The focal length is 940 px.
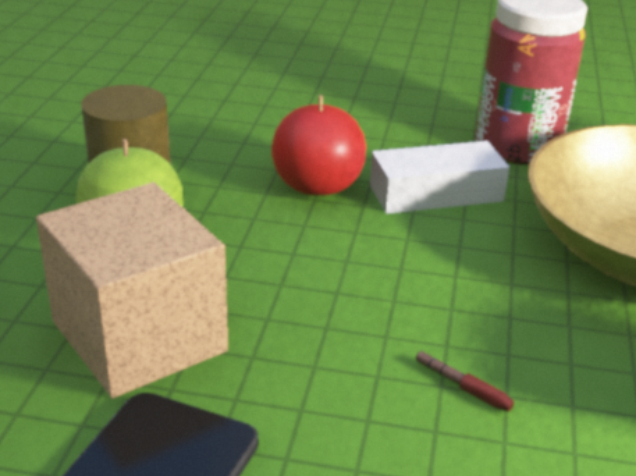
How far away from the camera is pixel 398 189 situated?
62.3 cm

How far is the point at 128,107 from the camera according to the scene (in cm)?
60.8

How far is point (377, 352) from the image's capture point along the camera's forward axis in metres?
0.510

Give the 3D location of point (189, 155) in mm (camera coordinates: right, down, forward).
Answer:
(-93, -60, 690)

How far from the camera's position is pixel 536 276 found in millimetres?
575

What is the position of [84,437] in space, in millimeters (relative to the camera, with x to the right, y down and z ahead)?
(-112, 96, 450)

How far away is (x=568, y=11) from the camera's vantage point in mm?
638

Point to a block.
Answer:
[437,177]

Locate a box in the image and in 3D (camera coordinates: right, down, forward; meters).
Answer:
(135, 286), at (-0.086, 0.023, 0.447)

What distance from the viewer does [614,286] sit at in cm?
56.9

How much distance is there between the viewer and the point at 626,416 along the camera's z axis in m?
0.473

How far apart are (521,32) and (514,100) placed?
0.158 ft

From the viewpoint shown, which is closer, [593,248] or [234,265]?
[593,248]

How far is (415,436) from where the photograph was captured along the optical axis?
1.501ft

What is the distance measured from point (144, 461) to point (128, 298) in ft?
0.252

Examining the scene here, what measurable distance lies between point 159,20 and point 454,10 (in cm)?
29.9

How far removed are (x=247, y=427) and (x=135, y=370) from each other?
68 millimetres

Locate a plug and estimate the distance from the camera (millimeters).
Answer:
[468,383], 479 millimeters

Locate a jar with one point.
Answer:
(529,71)
